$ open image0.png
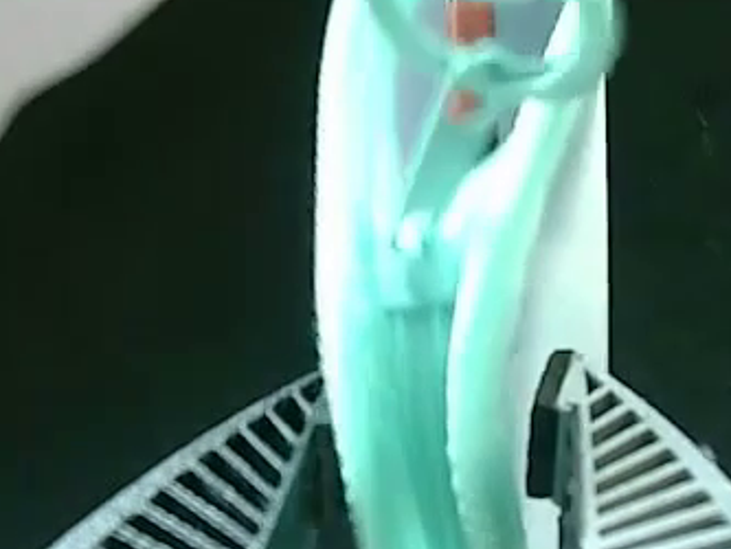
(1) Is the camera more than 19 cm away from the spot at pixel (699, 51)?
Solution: Yes
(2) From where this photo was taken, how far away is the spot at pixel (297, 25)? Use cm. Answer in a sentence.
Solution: The distance from the camera to the spot at pixel (297, 25) is 50.1 cm.
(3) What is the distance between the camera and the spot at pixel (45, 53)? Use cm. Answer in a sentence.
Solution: Measured from the camera, the spot at pixel (45, 53) is 56.8 cm away.
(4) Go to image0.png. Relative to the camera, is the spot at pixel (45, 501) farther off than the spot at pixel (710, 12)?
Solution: Yes
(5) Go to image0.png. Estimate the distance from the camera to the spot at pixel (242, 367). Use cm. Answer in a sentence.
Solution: The distance from the camera to the spot at pixel (242, 367) is 43.1 cm.
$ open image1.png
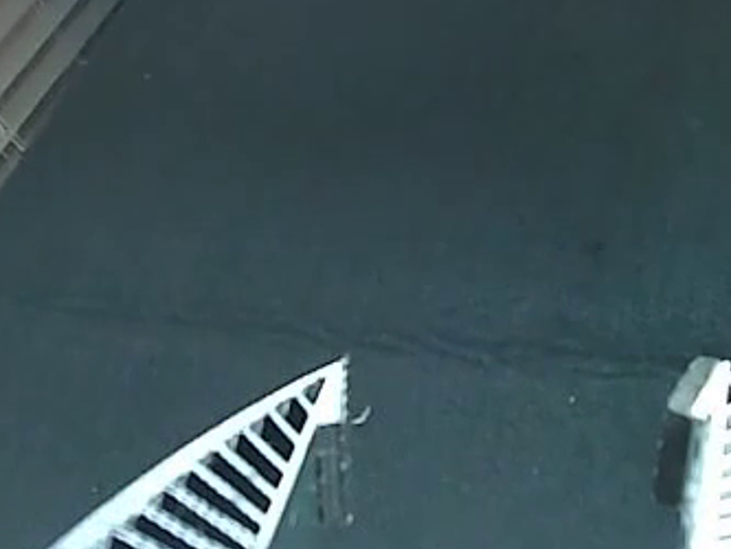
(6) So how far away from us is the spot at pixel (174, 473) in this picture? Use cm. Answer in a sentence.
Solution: From the viewpoint of this photo, the spot at pixel (174, 473) is 11.1 cm away.
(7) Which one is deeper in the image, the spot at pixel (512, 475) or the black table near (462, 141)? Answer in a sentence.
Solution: When the black table near (462, 141) and the spot at pixel (512, 475) are compared by camera distance, the farther is the black table near (462, 141).
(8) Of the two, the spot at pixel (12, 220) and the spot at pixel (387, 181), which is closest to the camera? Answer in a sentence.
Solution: From the camera's viewpoint, the closer of the spot at pixel (12, 220) and the spot at pixel (387, 181) is the spot at pixel (387, 181).
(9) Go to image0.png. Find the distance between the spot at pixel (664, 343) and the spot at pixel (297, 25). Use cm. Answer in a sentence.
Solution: The vector from the spot at pixel (664, 343) to the spot at pixel (297, 25) has a length of 26.1 cm.
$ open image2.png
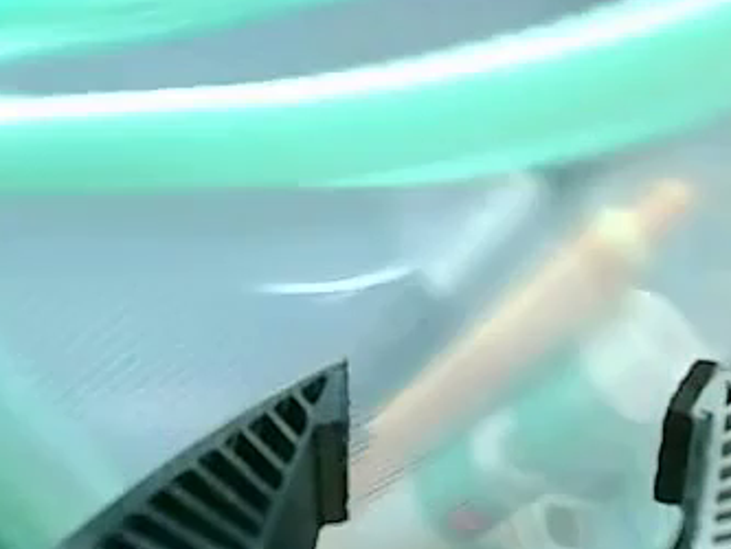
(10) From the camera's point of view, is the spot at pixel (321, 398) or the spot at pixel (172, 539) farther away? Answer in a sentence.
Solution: Of the two, the spot at pixel (172, 539) and the spot at pixel (321, 398), the farther is the spot at pixel (321, 398).
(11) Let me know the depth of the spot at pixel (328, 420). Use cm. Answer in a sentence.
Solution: In camera coordinates, the spot at pixel (328, 420) has a depth of 12.7 cm.
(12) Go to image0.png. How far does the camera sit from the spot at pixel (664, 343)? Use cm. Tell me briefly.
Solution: The depth of the spot at pixel (664, 343) is 33.8 cm.
